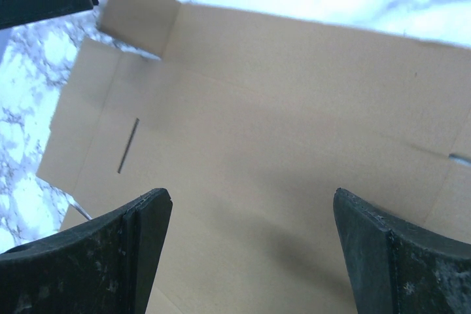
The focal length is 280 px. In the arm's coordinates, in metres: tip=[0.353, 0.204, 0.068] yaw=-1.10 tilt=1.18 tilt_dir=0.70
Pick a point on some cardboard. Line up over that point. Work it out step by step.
Cardboard: at (286, 108)
Spot straight below the gripper: (290, 202)
Error right in the image ≈ 0.000 m
Error up in the image ≈ 0.068 m
Image right, in the arm's axes = (cos(yaw), sin(yaw)) = (cos(-1.10), sin(-1.10)) = (0.454, -0.891)
Image up, in the arm's axes = (-sin(yaw), cos(yaw)) = (0.891, 0.454)
Move = error right × image right + error up × image up = 0.000 × (0.454, -0.891) + 0.068 × (0.891, 0.454) = (0.061, 0.031) m
Target = tip + move = (0.353, 0.204) + (0.061, 0.031) = (0.414, 0.235) m
Length of the move = √(0.061² + 0.031²) = 0.068 m
Lined up before the move (within 0.02 m)? 0.068 ≥ 0.02, so no
